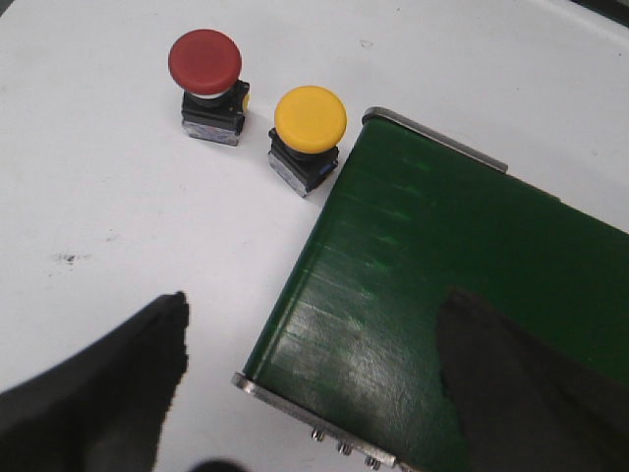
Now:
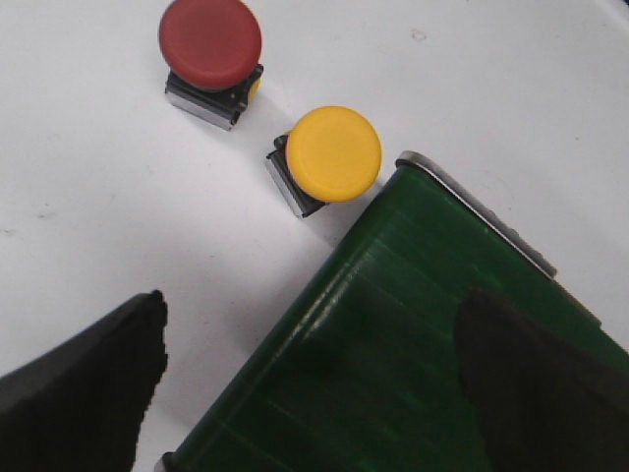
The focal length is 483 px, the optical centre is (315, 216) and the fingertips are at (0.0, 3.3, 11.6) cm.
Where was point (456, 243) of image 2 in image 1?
[421, 162]
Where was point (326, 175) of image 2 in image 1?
[307, 132]
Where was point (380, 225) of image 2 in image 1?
[358, 163]
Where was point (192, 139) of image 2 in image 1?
[209, 158]
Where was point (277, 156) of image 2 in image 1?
[274, 145]
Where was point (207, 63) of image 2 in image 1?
[204, 76]
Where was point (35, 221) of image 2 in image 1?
[105, 244]
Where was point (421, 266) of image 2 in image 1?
[397, 184]
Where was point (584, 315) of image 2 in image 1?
[541, 195]
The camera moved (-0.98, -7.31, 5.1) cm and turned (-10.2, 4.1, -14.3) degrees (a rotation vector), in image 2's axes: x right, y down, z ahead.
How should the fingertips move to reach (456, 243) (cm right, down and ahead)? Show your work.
Match in image 1: (421, 162)
Lens distortion: small
Without the rotation = (421, 162) rotated by (10.2, -4.1, 14.3) degrees = (409, 99)
Shift in y = 99 - 243 = -144 px
Pixels from centre = 99 - 216 = -117 px
Depth = (focal length × move down - pixels from centre × move ahead) / shift = (483 × (-7.31) - (-117) × 5.1) / (-144) = (-3530.73 - (-596.7)) / (-144) = -2934.03 / (-144) = 20.4 cm
Right of the camera = (x - centre x) × depth / focal length = (456 - 315) × 20.4 / 483 = 6.0 cm
Down from the camera = (y - centre y) × depth / focal length = (243 - 216) × 20.4 / 483 = 1.1 cm
Offset = (right, down, depth) - fingertips = (6.0, 1.1, 20.4) - (0.0, 3.3, 11.6) = (6.0, -2.2, 8.8) cm
If I closed now, would that point be between the fingertips? no
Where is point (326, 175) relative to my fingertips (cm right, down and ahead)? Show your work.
Match in image 1: (307, 132)
Lens distortion: small
Without the rotation = (307, 132) rotated by (10.2, -4.1, 14.3) degrees = (305, 36)
Shift in y = 36 - 175 = -139 px
Pixels from centre = 36 - 216 = -180 px
Depth = (focal length × move down - pixels from centre × move ahead) / shift = (483 × (-7.31) - (-180) × 5.1) / (-139) = (-3530.73 - (-918)) / (-139) = -2612.73 / (-139) = 18.8 cm
Right of the camera = (x - centre x) × depth / focal length = (326 - 315) × 18.8 / 483 = 0.4 cm
Down from the camera = (y - centre y) × depth / focal length = (175 - 216) × 18.8 / 483 = -1.6 cm
Offset = (right, down, depth) - fingertips = (0.4, -1.6, 18.8) - (0.0, 3.3, 11.6) = (0.4, -4.9, 7.2) cm
If I closed now, would that point be between the fingertips? no
